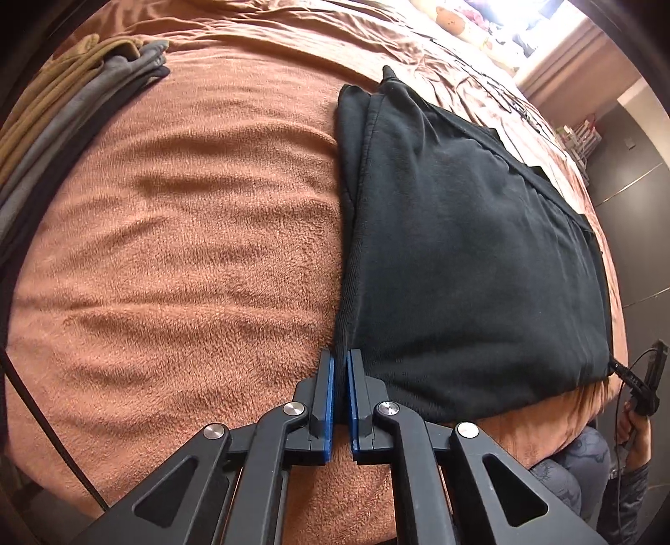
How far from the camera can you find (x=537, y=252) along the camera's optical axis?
19.9cm

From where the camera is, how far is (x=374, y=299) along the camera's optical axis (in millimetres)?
126

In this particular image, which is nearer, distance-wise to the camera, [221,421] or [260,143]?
[221,421]

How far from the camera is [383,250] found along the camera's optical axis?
0.132 metres

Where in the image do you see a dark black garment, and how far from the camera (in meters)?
(468, 252), 0.150 meters

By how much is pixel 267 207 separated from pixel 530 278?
0.204 metres

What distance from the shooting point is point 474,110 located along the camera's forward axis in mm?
332

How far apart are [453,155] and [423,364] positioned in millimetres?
184

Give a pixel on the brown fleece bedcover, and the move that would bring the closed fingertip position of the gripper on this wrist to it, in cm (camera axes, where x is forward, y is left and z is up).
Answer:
(176, 235), offset (-1.5, 8.5, 6.4)

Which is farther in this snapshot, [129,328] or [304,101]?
[304,101]

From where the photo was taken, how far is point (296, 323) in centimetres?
12.1

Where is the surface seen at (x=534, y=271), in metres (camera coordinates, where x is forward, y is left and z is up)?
(0.184, -0.180, 0.019)

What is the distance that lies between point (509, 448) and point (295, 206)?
0.752 feet

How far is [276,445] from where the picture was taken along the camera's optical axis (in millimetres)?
60

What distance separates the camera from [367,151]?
14.9 cm

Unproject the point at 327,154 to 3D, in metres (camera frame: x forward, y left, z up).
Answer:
(0.164, 0.007, 0.096)

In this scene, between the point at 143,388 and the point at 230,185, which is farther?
the point at 230,185

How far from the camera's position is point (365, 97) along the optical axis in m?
0.181

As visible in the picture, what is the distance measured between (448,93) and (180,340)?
51.3 cm
